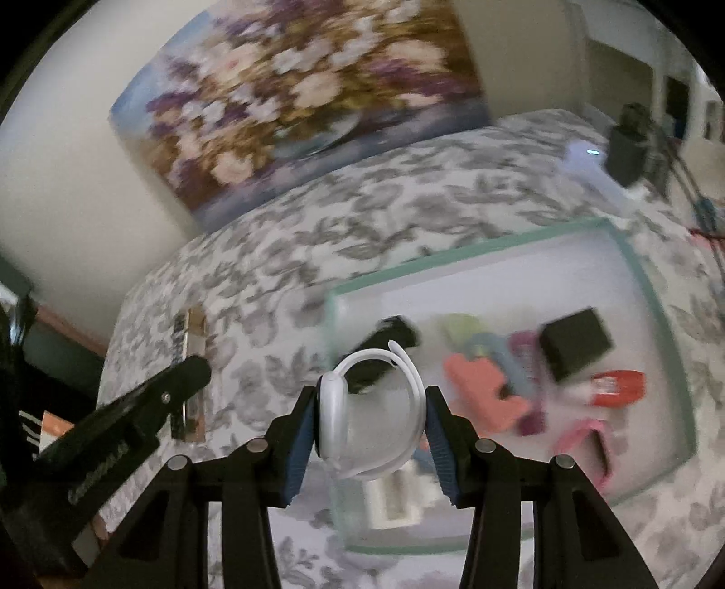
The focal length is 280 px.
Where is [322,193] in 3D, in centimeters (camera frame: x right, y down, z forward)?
(-7.0, -19.6, 40.2)

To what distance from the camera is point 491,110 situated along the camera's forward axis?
0.34 metres

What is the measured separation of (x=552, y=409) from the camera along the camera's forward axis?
0.551ft

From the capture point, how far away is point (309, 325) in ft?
0.96

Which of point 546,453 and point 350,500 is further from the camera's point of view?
point 350,500

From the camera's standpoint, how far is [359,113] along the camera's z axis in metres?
0.34

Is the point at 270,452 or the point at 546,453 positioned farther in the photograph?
the point at 546,453

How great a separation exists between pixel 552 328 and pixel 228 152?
0.52m

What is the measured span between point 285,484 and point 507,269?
0.24m

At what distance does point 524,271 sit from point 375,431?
19.4 centimetres

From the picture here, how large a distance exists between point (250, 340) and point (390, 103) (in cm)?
39.6

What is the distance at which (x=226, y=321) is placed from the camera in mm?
358

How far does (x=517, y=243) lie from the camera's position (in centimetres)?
21.8

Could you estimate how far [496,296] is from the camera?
0.739 feet

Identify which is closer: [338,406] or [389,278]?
[338,406]

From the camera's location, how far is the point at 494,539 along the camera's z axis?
4.0cm

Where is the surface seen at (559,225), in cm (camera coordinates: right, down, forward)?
(17.4, -8.5, 19.8)
